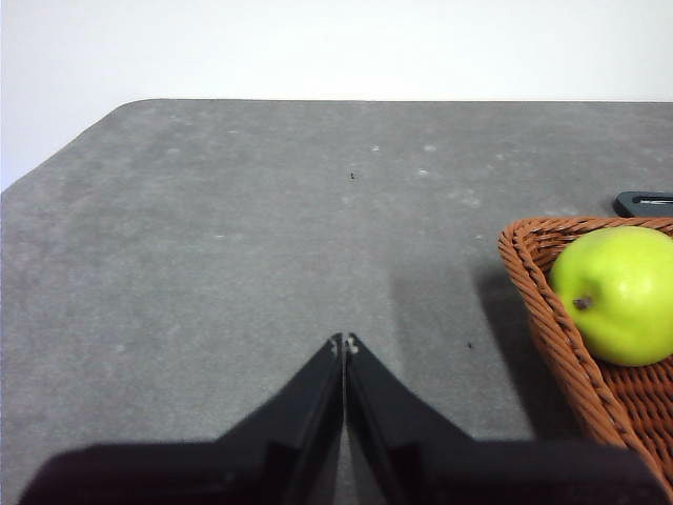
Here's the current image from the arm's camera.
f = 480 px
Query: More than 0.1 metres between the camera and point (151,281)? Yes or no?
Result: Yes.
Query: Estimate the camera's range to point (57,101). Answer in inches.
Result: 28.0 inches.
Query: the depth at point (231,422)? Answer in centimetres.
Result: 24.6 centimetres.
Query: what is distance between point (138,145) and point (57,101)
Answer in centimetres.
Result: 25.3 centimetres.
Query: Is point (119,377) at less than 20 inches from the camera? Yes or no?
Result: Yes.
